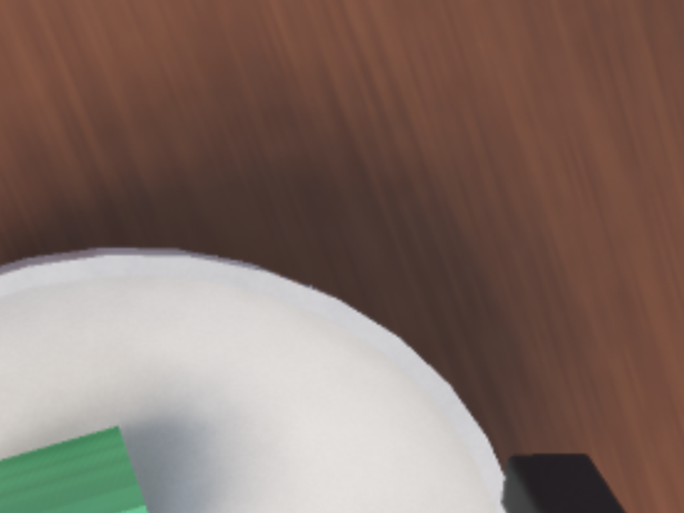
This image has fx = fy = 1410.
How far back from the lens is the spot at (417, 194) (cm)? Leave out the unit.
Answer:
24.0
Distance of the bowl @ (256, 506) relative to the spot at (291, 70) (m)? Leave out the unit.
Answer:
0.075
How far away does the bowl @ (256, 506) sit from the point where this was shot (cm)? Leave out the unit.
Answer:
24.6
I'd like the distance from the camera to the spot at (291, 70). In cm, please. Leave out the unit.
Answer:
22.6
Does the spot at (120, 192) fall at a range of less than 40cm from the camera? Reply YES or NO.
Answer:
YES
